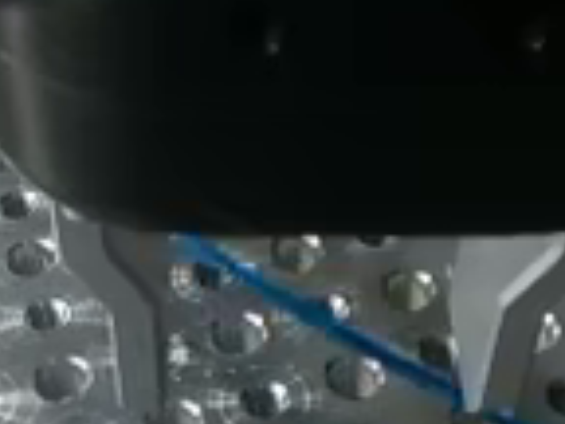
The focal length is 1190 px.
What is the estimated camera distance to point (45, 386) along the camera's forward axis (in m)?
0.180

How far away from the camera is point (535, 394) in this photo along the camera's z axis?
0.575 feet

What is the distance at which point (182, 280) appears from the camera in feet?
0.639

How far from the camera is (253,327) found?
187 mm

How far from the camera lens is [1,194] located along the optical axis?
0.697ft
